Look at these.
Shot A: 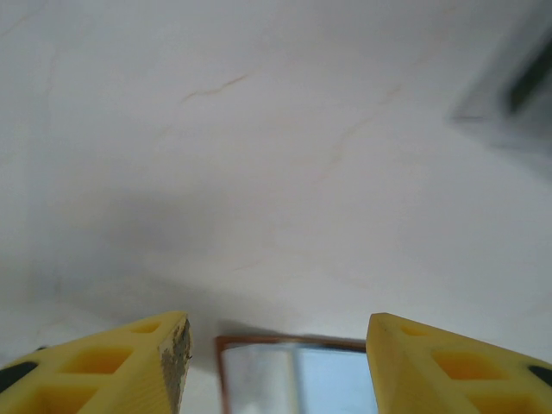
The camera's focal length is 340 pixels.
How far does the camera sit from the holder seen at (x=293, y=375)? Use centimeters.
28.2 centimetres
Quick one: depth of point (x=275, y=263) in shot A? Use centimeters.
28.7 centimetres
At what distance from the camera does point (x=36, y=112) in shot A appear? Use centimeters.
42.2 centimetres
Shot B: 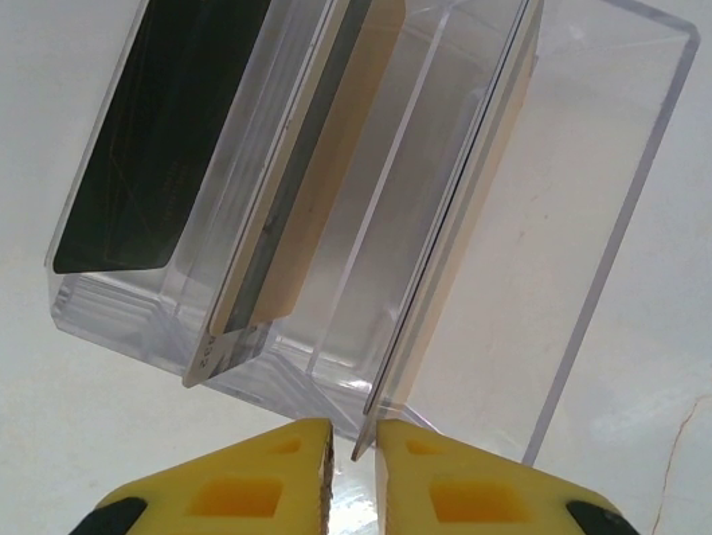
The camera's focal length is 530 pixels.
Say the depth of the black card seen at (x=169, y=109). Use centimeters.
11.4 centimetres
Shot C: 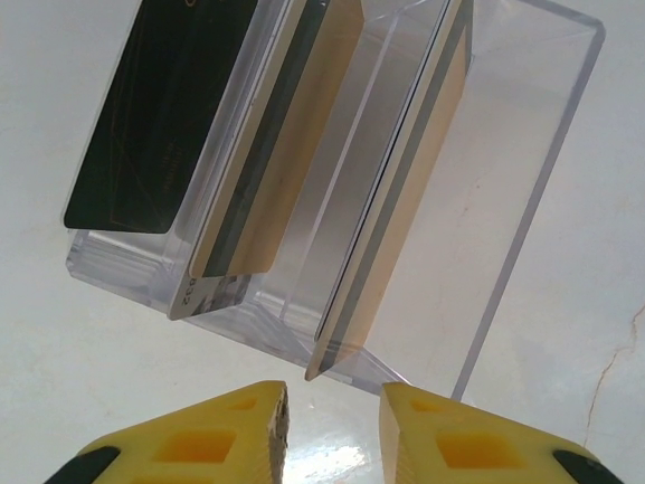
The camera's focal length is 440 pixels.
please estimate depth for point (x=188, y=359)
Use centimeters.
15.8 centimetres
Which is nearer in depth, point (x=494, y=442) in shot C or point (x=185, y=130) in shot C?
point (x=494, y=442) in shot C
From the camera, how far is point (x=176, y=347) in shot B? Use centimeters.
15.3 centimetres
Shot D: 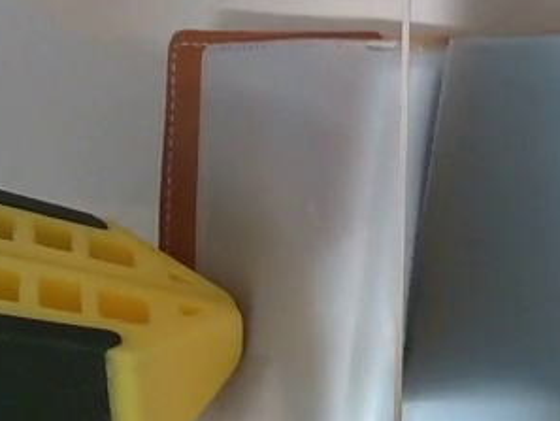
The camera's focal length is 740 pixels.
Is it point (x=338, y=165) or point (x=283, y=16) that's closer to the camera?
point (x=338, y=165)
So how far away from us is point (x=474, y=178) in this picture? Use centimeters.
12.5 centimetres
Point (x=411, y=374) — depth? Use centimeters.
13.3 centimetres
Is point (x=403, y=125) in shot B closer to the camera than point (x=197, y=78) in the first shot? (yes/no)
yes
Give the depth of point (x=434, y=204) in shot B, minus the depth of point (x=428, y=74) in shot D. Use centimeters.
2.9 centimetres
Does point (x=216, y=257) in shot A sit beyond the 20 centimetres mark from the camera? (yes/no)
yes
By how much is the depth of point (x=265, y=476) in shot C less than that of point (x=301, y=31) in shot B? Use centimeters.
8.0 centimetres
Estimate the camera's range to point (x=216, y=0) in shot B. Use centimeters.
11.5 centimetres
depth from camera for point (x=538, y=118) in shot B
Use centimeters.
16.7 centimetres
